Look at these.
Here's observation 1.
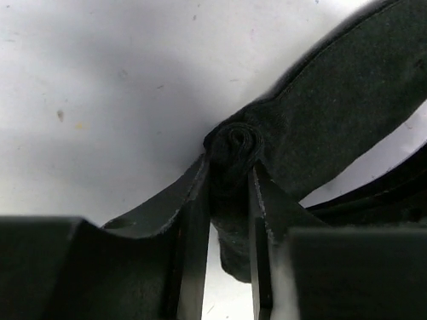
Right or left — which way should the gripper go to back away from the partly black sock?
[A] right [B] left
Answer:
[B] left
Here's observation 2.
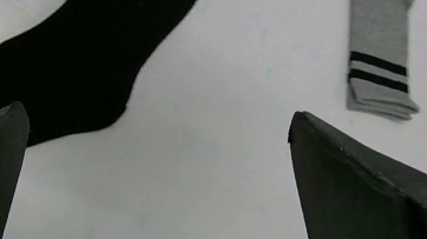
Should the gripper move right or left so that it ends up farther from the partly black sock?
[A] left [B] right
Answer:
[B] right
